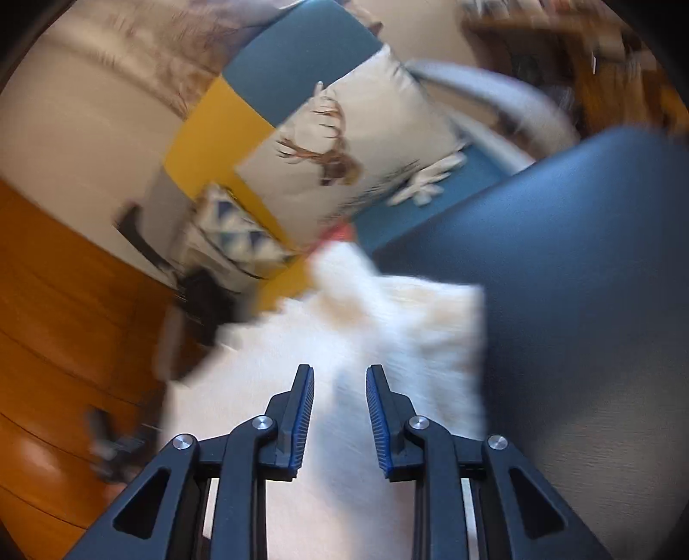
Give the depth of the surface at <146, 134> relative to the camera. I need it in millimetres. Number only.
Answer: 705
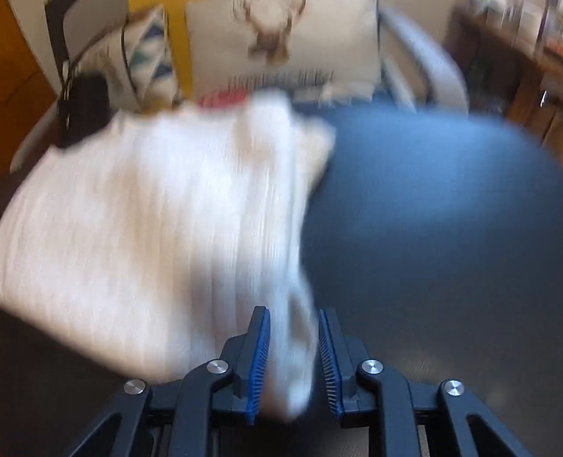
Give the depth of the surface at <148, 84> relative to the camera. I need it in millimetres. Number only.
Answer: 668
